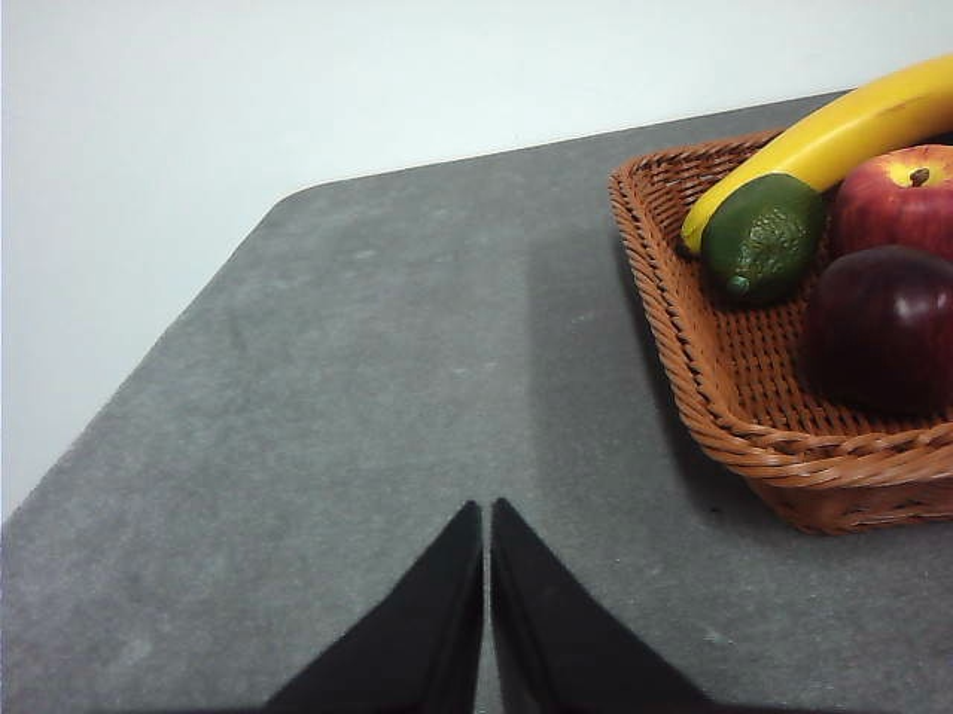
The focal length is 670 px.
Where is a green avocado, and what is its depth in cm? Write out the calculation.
Pixel: (764, 234)
Endpoints: (722, 292), (804, 184)
Size in pixels = sqrt((804 - 722)**2 + (292 - 184)**2) = 136 px
Physical size ~ 7.0 cm
Distance = focal length * physical size / size in pixels = 670 * 7.0 / 136 = 34.5 cm
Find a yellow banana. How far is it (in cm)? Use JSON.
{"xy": [833, 142], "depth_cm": 37.0}
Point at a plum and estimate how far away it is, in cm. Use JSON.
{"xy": [880, 326], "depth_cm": 24.7}
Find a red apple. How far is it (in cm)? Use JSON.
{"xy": [898, 201], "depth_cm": 29.3}
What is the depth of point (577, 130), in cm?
68.8
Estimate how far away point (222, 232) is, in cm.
75.7
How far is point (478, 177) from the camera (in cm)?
67.1
